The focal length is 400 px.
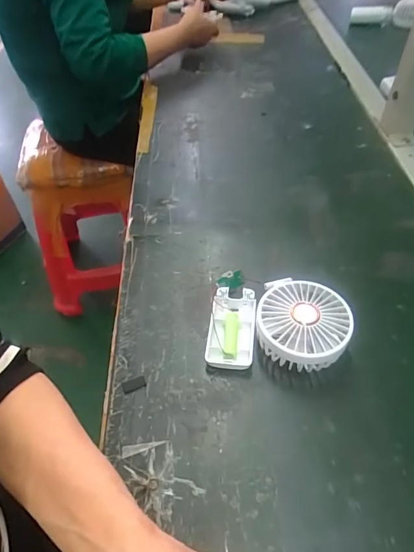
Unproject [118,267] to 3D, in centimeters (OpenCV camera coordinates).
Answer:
(-26.9, -2.5, 119.4)

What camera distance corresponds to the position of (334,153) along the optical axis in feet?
2.08

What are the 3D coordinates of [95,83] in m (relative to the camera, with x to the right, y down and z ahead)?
(-0.228, -0.390, 0.815)

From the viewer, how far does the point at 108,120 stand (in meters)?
0.90

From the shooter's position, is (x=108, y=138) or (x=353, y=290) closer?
(x=353, y=290)

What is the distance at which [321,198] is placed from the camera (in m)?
0.56

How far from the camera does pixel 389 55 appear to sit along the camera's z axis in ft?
3.77

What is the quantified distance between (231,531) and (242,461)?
0.170 feet

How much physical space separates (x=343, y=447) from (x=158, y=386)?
0.17m

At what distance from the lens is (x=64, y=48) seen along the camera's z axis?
0.74 metres

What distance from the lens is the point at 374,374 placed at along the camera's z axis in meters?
0.38

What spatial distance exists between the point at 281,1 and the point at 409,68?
2.257 feet

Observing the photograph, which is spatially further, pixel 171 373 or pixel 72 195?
pixel 72 195

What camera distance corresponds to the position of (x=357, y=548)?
28.9 centimetres

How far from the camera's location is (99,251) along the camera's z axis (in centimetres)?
159.1

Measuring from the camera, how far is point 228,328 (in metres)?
0.41

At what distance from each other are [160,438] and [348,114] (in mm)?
643

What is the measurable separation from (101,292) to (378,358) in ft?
3.39

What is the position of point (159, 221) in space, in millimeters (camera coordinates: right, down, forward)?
(-65, -73, 538)

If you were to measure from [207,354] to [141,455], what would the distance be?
0.11 metres

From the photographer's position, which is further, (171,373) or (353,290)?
(353,290)

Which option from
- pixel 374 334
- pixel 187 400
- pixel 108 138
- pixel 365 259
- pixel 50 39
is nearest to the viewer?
pixel 187 400

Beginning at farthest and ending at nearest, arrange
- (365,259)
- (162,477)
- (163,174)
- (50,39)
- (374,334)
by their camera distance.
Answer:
(50,39)
(163,174)
(365,259)
(374,334)
(162,477)
